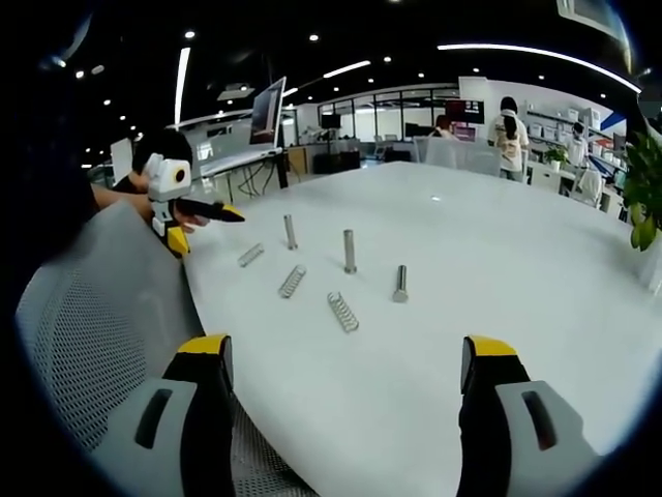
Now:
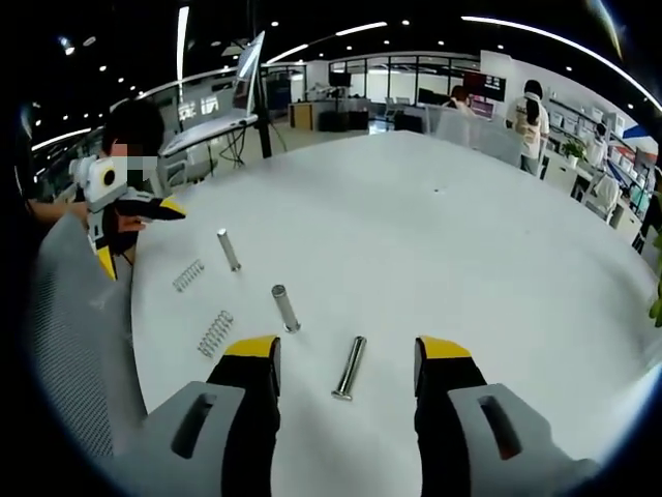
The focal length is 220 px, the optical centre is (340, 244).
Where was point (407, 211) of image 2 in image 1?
[412, 210]
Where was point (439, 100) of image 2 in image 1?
[424, 132]
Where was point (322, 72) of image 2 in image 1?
[312, 116]
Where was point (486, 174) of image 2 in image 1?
[471, 184]
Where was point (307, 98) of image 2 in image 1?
[299, 143]
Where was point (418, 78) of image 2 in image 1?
[403, 113]
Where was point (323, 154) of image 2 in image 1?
[334, 183]
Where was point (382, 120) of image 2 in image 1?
[372, 159]
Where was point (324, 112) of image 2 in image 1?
[317, 155]
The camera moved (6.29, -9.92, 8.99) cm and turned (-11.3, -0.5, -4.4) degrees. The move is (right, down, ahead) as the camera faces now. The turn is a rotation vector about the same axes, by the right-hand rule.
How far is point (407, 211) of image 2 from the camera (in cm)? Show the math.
Match in image 1: (412, 210)
Lens distortion: small
Without the rotation = (412, 210) rotated by (11.3, 0.5, 4.4) degrees = (422, 170)
Disparity in y = 170 - 211 = -41 px
Pixels from centre = 170 - 244 = -74 px
Depth = (focal length × move down - pixels from centre × move ahead) / disparity = (220 × (-9.92) - (-74) × 8.99) / (-41) = (-2182.4 - (-665.26)) / (-41) = -1517.14 / (-41) = 37.0 cm
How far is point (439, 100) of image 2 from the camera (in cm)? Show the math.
Match in image 1: (424, 132)
Lens distortion: too large to triangulate
Estimated depth ≈ 360.9 cm
